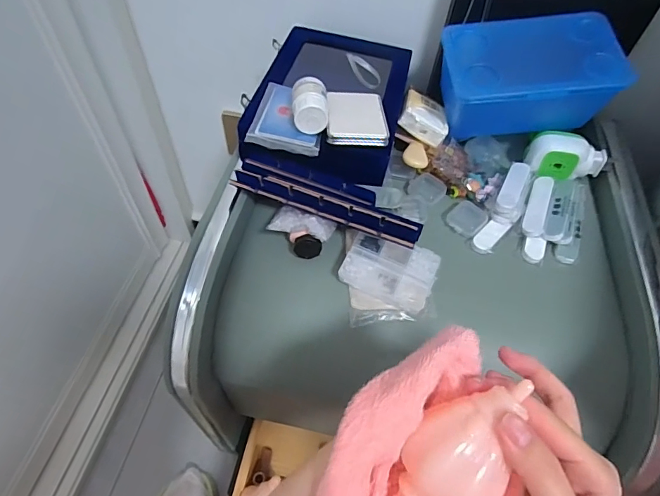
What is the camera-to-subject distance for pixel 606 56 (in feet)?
1.31

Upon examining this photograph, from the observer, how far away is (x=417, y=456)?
0.20 meters

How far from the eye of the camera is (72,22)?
1.713 feet

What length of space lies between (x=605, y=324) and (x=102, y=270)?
29.48 inches

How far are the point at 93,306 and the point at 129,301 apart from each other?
0.08m

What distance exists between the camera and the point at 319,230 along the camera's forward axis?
0.38 meters

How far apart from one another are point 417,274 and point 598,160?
0.25 m

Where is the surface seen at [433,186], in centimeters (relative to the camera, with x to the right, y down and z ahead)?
(11.5, -6.8, 46.2)

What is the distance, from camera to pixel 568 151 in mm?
447

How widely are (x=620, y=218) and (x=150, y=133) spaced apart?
684 millimetres

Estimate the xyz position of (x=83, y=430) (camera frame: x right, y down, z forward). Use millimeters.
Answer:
(-431, 318, 728)

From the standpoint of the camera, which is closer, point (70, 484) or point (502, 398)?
point (502, 398)

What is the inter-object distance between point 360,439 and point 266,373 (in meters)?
0.24

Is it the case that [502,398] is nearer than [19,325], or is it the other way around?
[502,398]

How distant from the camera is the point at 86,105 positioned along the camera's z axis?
1.933 feet

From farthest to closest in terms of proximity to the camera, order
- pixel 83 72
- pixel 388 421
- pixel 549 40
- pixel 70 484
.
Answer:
1. pixel 70 484
2. pixel 83 72
3. pixel 549 40
4. pixel 388 421

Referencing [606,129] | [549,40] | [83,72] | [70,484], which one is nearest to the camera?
[549,40]

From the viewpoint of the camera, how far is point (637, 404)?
1.164ft

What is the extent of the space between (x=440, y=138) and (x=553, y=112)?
0.12m

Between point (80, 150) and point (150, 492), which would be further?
point (150, 492)

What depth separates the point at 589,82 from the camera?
39.7cm

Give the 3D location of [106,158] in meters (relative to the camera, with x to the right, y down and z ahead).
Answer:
(-0.358, -0.143, 0.668)

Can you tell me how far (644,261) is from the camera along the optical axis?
0.40m
